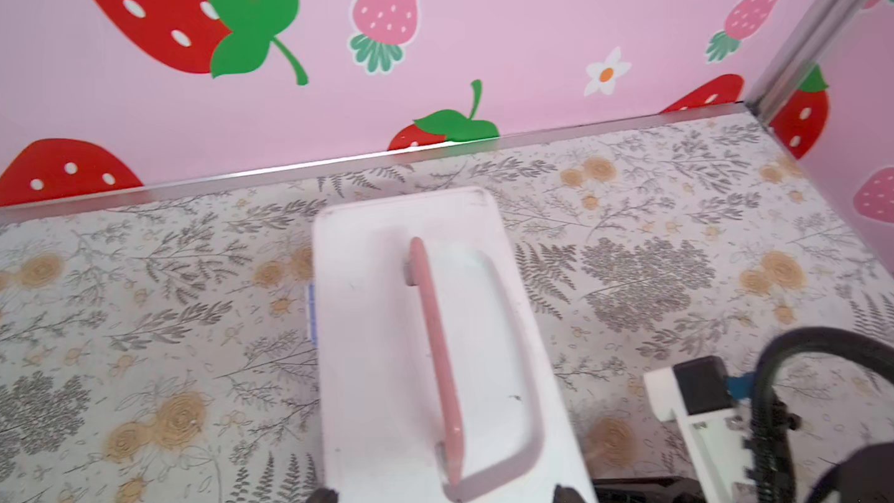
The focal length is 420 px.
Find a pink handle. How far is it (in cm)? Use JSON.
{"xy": [420, 264], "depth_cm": 26.4}
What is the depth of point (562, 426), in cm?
24.5
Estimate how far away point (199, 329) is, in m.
0.392
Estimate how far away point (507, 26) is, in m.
0.450
